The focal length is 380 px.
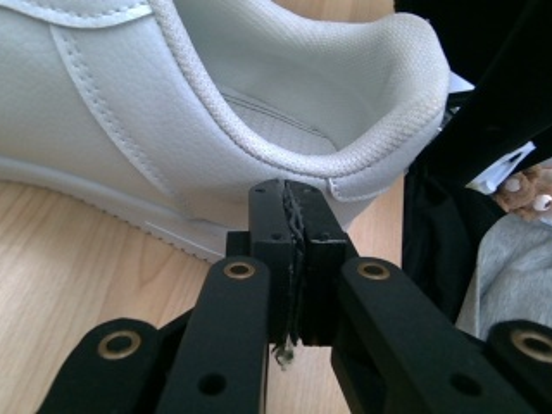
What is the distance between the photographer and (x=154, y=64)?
0.290 feet

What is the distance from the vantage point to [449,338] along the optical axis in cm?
5.8

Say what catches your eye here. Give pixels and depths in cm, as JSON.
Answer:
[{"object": "padded heel collar", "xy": [361, 147], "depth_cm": 11.5}]

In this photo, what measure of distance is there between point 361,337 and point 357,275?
12mm

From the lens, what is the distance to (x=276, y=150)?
4.27 inches

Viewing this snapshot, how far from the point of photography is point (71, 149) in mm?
121

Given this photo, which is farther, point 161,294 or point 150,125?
point 161,294

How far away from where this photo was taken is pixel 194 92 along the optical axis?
0.096 metres

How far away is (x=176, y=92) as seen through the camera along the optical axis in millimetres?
96

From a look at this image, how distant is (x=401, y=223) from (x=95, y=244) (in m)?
0.170

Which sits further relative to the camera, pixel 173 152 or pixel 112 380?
pixel 173 152

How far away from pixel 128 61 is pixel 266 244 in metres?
0.061

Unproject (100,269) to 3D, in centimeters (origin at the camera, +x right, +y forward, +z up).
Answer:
(-7.0, 14.5, -2.5)

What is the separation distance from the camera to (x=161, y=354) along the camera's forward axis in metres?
0.059

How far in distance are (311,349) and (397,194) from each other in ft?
0.383

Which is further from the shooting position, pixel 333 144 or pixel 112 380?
pixel 333 144

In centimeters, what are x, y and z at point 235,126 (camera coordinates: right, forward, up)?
(-1.1, 10.0, 2.2)

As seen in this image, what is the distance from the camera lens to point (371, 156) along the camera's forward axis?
0.114m
